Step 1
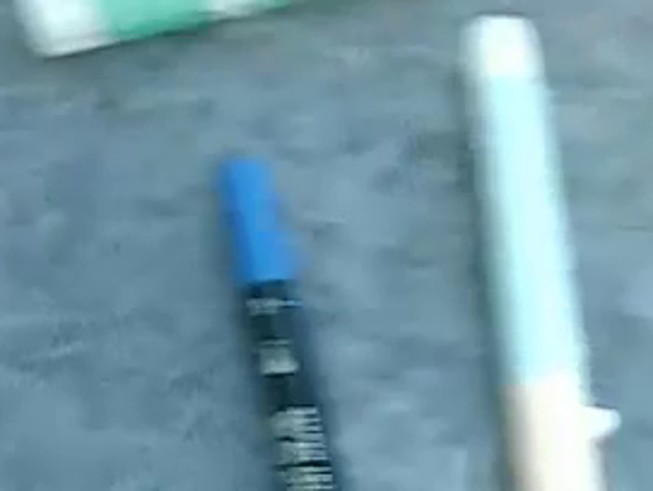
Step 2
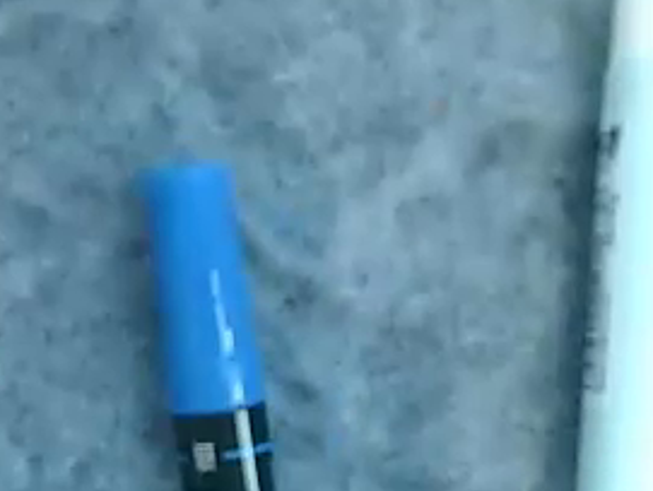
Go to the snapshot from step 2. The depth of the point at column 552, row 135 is 115 mm.
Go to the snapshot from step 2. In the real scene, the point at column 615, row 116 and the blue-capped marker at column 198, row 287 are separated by 45 mm, point to point.
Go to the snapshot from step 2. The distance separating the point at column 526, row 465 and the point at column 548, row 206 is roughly 27 mm.
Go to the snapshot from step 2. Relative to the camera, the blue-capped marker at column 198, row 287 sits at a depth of 108 mm.
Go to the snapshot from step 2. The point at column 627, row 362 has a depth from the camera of 114 mm.
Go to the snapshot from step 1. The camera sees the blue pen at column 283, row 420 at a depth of 187 mm.
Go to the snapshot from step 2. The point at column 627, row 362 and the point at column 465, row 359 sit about 16 mm from each other.
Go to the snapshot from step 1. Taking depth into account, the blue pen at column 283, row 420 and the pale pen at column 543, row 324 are 47 mm apart.
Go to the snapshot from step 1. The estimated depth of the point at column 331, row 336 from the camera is 197 mm.
